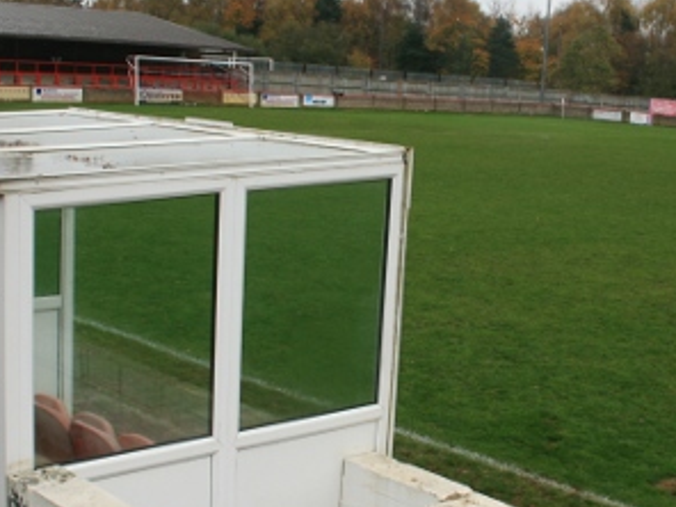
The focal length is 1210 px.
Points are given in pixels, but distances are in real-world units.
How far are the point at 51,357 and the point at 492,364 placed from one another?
21.1 ft

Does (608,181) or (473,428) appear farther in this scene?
(608,181)

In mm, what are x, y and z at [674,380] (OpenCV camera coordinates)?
(3450, 1297, 12202)

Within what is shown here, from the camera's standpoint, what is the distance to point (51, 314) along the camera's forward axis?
7.16 metres

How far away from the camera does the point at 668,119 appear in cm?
6271

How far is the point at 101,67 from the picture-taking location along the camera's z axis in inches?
2363

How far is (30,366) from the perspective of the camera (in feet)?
19.2

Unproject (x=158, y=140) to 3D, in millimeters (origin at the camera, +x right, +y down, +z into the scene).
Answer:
(-1108, -701, 7667)

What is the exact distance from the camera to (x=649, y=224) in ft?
75.3

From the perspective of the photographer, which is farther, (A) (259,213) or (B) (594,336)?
(B) (594,336)

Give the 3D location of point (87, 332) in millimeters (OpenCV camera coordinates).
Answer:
(-1414, 449, 6994)

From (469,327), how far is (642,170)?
842 inches

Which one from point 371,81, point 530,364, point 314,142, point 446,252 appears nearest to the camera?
point 314,142

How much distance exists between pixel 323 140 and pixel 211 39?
5967cm

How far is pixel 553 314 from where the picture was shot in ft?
49.1

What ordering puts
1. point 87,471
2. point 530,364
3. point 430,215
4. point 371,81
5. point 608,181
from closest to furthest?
1. point 87,471
2. point 530,364
3. point 430,215
4. point 608,181
5. point 371,81

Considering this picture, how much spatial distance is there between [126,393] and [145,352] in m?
0.24

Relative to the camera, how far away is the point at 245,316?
261 inches

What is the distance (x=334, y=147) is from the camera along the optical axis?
24.2ft

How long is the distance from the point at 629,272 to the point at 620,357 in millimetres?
5139

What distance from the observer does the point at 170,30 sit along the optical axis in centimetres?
6649

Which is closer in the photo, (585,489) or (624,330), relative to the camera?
(585,489)

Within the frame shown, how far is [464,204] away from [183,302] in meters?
18.6
